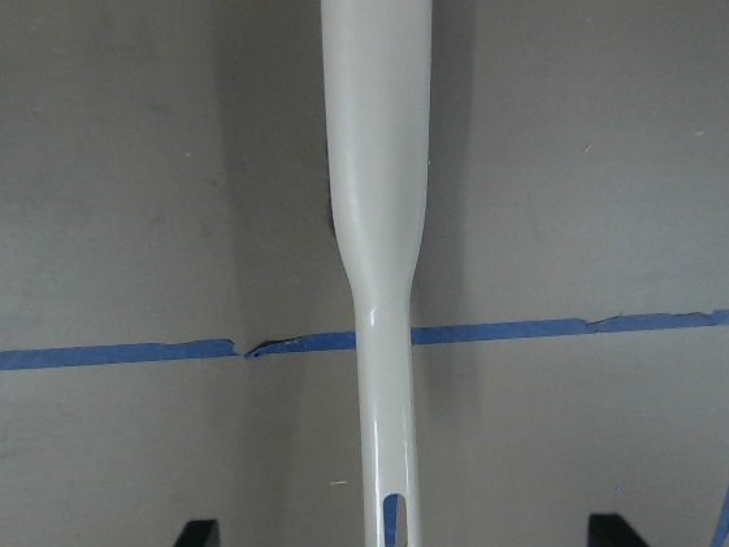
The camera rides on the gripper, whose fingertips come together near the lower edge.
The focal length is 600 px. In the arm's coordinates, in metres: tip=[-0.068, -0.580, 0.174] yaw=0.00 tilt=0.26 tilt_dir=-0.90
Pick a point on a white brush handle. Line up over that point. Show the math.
White brush handle: pixel (377, 39)
Going straight down, the gripper lands at: (329, 335)
Gap right in the image ≈ 0.014 m
Gap up in the image ≈ 0.134 m
Image right, in the arm's axes = (cos(yaw), sin(yaw)) = (cos(0.00), sin(0.00)) = (1.000, 0.000)
Image up, in the arm's axes = (-sin(yaw), cos(yaw)) = (0.000, 1.000)
Move = gap right × image right + gap up × image up = 0.014 × (1.000, 0.000) + 0.134 × (0.000, 1.000) = (0.014, 0.134) m
Target = tip + move = (-0.068, -0.580) + (0.014, 0.134) = (-0.054, -0.446) m
Length of the move = √(0.014² + 0.134²) = 0.135 m
Already lined up (within 0.02 m)? 0.135 ≥ 0.02, so no
